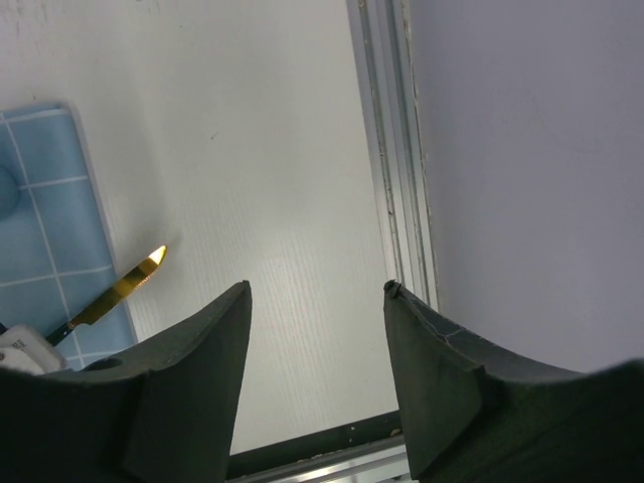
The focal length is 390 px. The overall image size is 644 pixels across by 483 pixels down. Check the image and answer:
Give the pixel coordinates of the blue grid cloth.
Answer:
(50, 200)

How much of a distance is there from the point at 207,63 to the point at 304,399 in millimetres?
352

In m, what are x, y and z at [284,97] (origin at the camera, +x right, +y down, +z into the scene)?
(-0.036, -0.138, 0.370)

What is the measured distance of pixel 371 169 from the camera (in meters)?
0.397

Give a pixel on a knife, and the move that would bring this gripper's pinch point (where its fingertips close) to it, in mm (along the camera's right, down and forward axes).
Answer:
(121, 287), offset (-186, 25, 215)

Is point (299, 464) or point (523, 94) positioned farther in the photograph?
point (299, 464)

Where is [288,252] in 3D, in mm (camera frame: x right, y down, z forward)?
(-34, 9, 397)

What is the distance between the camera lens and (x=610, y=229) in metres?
0.230

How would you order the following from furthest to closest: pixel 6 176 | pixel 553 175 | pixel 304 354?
1. pixel 304 354
2. pixel 6 176
3. pixel 553 175

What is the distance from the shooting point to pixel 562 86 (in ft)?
0.796

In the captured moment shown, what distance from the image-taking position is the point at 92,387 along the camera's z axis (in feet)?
0.146

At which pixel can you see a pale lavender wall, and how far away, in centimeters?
(523, 151), 29.1 centimeters

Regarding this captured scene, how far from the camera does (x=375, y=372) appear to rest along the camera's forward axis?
438 millimetres

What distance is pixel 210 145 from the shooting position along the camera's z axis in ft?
1.200

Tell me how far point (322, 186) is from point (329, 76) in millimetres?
104

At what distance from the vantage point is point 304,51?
366 mm

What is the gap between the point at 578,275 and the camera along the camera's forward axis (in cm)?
26.3

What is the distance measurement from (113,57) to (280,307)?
0.275m

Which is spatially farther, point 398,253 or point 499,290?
point 398,253

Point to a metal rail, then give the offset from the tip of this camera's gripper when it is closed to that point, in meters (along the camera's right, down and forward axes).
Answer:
(398, 151), offset (0.084, -0.115, 0.272)

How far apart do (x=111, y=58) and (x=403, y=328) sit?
1.173 ft
